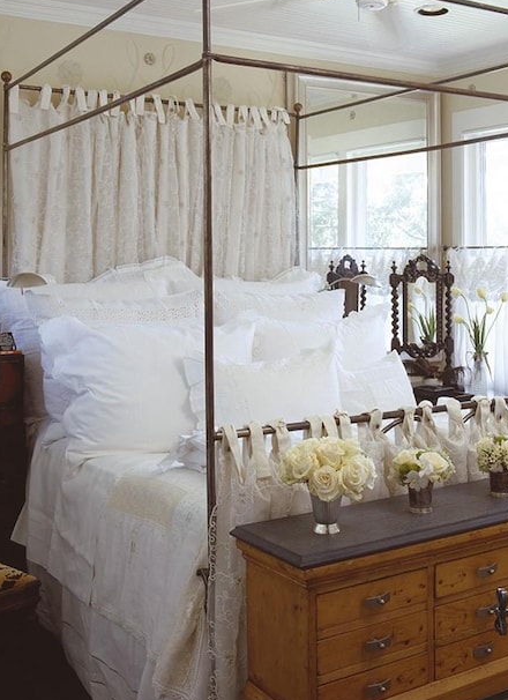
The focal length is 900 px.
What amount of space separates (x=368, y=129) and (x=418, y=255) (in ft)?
2.43

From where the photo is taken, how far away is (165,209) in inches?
166

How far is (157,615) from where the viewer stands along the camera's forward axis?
248 cm

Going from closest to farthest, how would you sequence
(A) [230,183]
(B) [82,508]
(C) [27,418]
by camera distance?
1. (B) [82,508]
2. (C) [27,418]
3. (A) [230,183]

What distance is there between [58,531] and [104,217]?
1562 mm

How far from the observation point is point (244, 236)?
176 inches

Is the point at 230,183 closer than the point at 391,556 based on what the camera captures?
No

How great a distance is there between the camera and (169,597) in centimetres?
243

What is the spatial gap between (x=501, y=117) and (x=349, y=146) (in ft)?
2.71

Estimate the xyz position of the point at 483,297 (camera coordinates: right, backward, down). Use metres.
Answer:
(1.19, -4.61, -0.27)

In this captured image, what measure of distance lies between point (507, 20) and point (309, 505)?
9.78 ft

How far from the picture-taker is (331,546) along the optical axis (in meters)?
2.03

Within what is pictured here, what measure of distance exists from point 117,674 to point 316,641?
102cm

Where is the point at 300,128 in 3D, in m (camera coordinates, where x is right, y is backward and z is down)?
(0.25, -4.69, -1.16)

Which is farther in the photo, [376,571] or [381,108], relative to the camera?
[381,108]

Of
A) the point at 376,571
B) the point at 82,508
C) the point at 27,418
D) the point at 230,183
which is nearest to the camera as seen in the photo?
the point at 376,571

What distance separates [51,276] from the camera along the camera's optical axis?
3.87 meters

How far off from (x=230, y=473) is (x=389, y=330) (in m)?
2.84

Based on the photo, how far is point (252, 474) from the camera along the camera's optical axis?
89.3 inches

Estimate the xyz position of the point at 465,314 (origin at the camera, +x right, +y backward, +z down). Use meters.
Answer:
(1.16, -4.88, -0.19)

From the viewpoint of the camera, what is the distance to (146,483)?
8.91 feet

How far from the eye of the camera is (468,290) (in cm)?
486

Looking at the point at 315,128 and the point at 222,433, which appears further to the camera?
the point at 315,128
